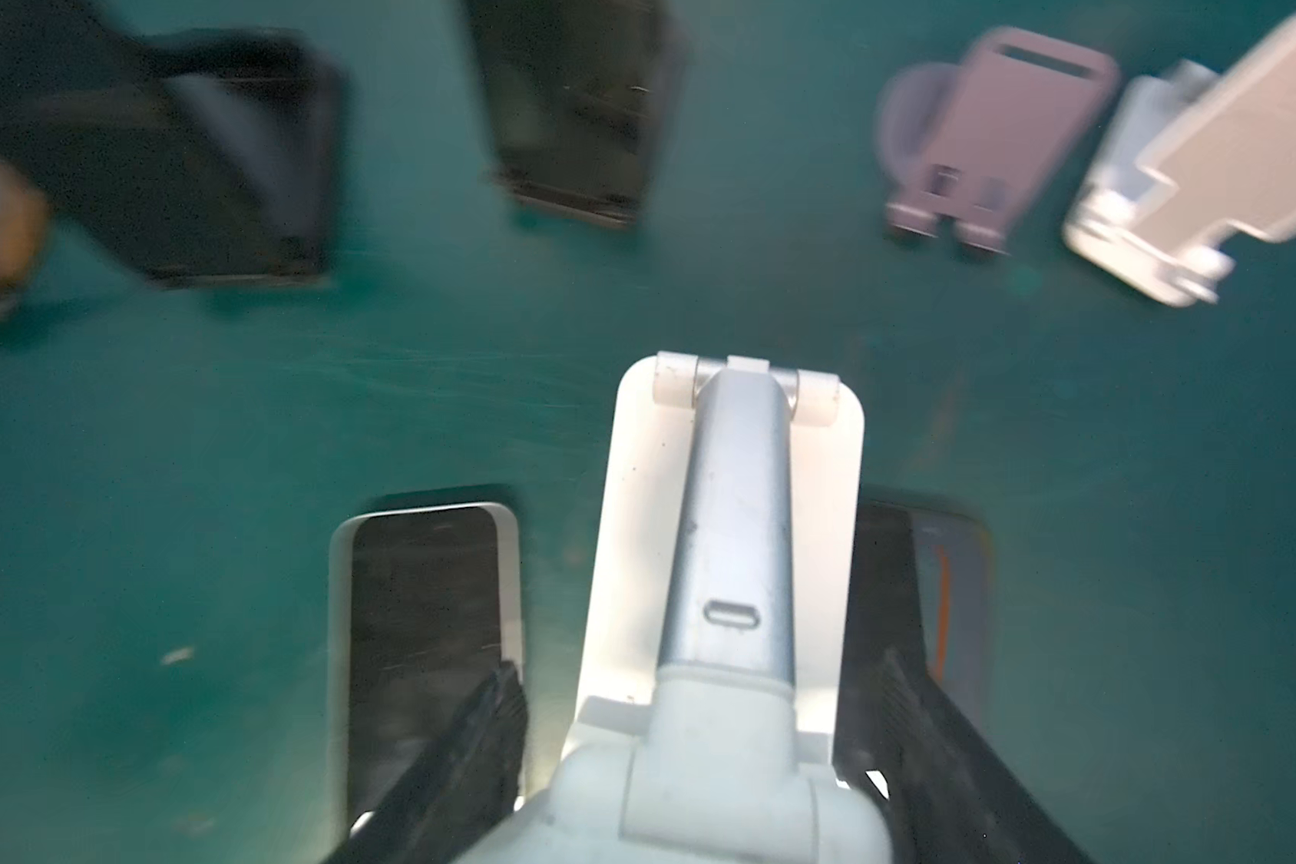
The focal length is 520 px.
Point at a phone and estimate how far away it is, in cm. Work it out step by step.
Pixel: (427, 567)
Opposite edges: (333, 663), (522, 661)
Apparent size = sqrt((522 - 333)^2 + (663 - 661)^2) = 189 px
True size ≈ 8.1 cm
Distance from the camera = focal length * true size / apparent size = 520 * 8.1 / 189 = 22.3 cm
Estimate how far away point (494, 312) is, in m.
0.252
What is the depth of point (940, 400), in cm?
25.5
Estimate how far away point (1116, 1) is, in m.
0.301
